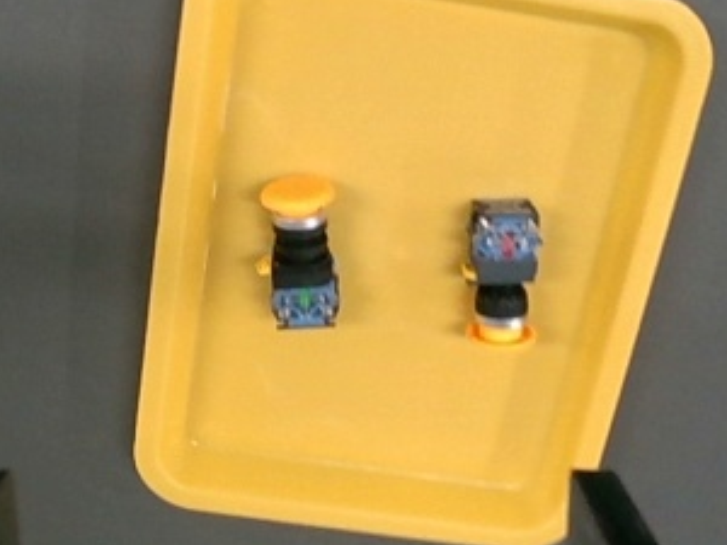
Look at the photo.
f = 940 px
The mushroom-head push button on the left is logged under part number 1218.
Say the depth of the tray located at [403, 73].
Somewhere near 49.1 cm.
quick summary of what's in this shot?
Two push-button switches with yellow-orange caps and black and blue bodies lie in a yellow tray on a dark grey surface, with dark gripper parts at the lower edges.
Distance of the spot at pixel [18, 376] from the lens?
It's 55.7 cm away.
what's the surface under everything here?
It's a plain dark grey surface.
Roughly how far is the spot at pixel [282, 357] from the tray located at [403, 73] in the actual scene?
Around 18.1 cm.
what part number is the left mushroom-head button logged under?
Part number 1218
